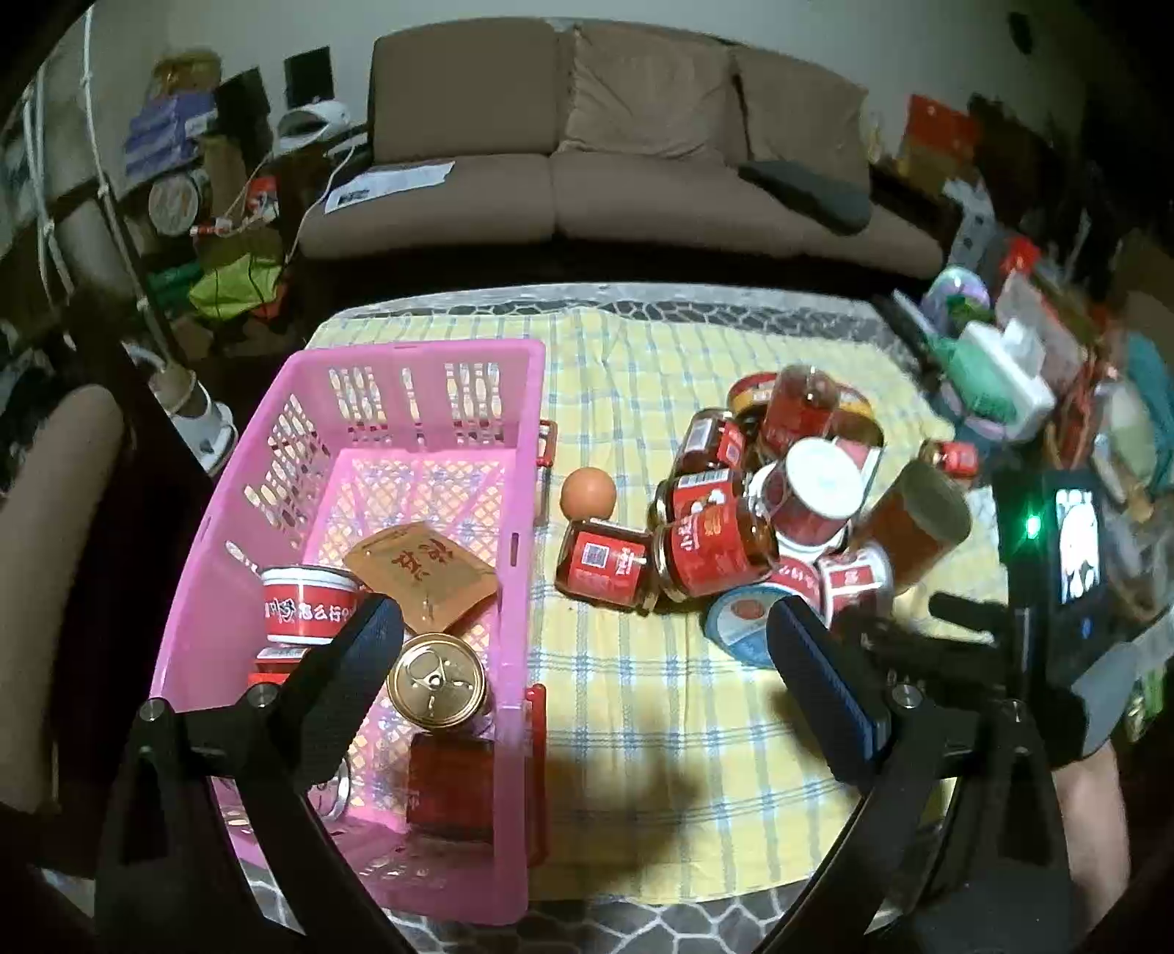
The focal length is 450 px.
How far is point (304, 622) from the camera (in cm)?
20.9
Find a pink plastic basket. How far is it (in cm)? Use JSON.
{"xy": [360, 442], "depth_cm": 34.7}
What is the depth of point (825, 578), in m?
0.244
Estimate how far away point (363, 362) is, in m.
0.295
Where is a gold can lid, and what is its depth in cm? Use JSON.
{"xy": [438, 677], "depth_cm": 19.3}
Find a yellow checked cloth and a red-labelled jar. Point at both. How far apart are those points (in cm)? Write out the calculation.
Yellow checked cloth: pixel (690, 783), depth ≈ 20.9 cm
Red-labelled jar: pixel (719, 548), depth ≈ 22.5 cm
Difference across the image ≈ 13.7 cm
Depth difference = 22.5 − 20.9 = 1.6 cm
Total distance = √(difference across the image² + depth difference²) = √(13.7² + 1.6²) = 13.8 cm
